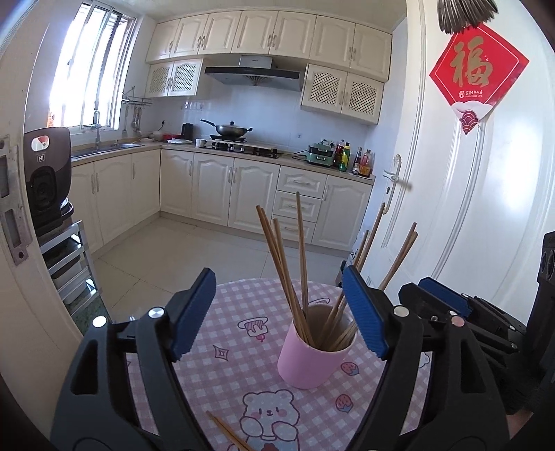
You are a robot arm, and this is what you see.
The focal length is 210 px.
The pink cup at (312, 357) — depth?
7.4 inches
Say which is more distant from the camera: the spot at pixel (229, 163) or the checked tablecloth at (222, 382).
the spot at pixel (229, 163)
How far away from the viewer does the spot at pixel (202, 382) sit?
7.9 inches
